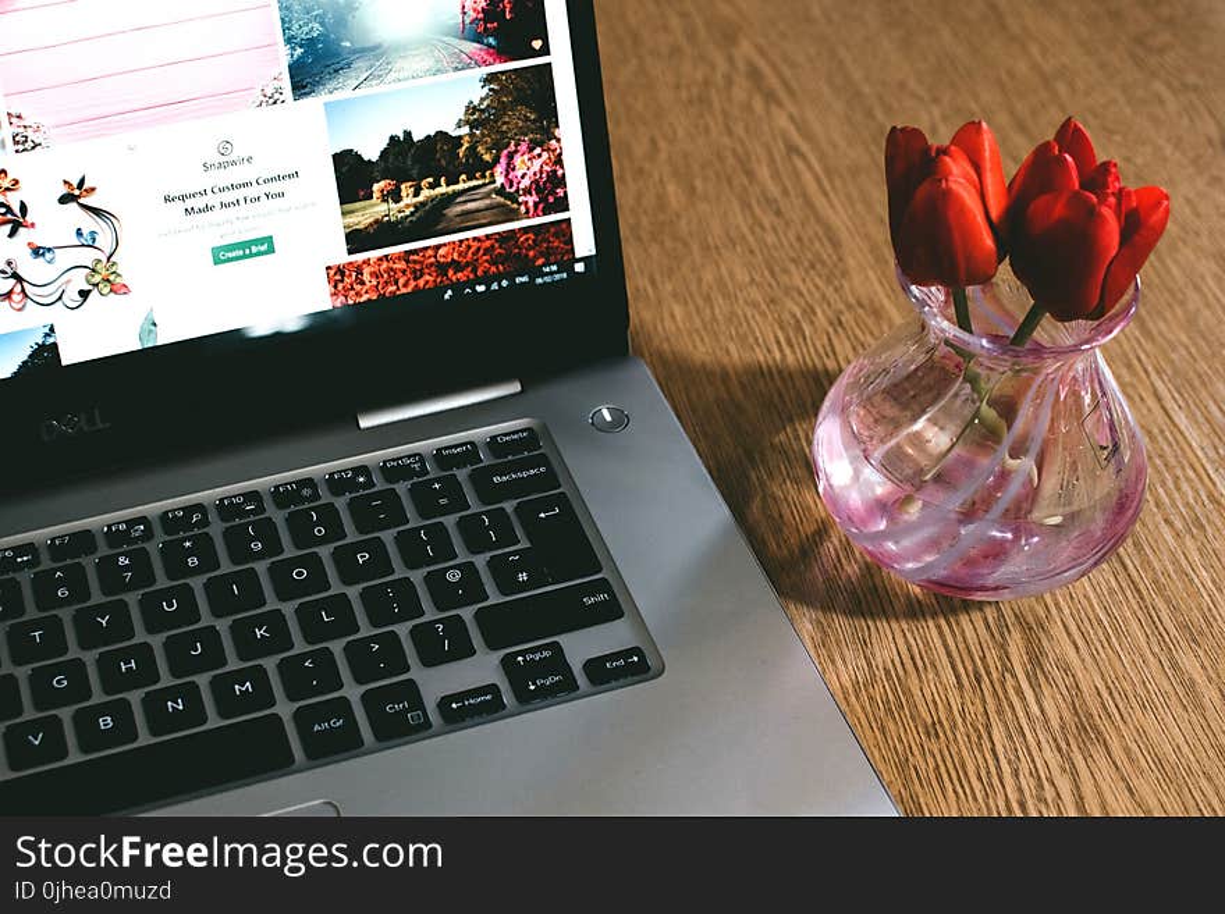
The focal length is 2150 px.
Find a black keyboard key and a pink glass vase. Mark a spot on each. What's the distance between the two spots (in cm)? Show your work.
Black keyboard key: at (547, 614), depth ~ 61.2 cm
Pink glass vase: at (983, 447), depth ~ 60.9 cm
Difference in the image plane ~ 13.3 cm
Depth difference = 61.2 - 60.9 = 0.3 cm
Total distance = sqrt(difference in the image plane**2 + depth difference**2) = sqrt(13.3**2 + 0.3**2) = 13.3 cm
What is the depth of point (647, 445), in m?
0.669
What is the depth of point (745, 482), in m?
0.675
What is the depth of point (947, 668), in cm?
62.0
